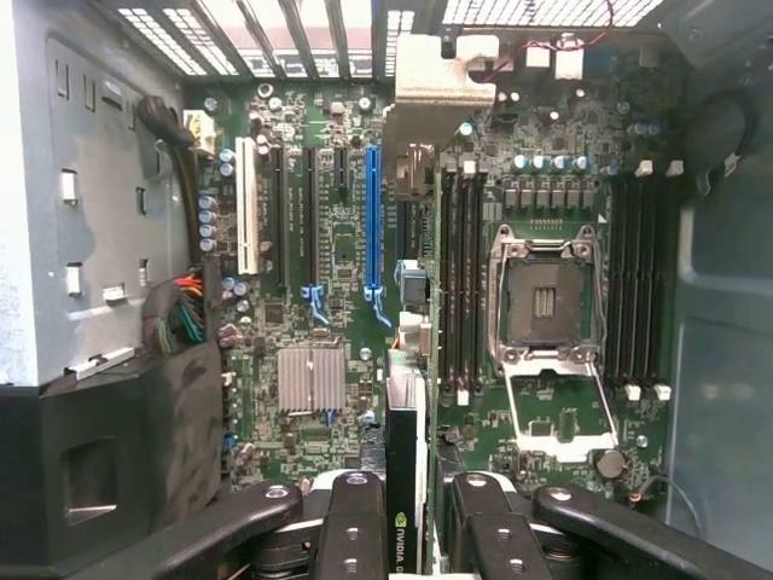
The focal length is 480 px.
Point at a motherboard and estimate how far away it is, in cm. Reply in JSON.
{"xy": [553, 168], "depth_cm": 31.2}
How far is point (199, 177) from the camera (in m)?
0.310
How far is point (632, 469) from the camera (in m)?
0.335
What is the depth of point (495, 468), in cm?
33.3
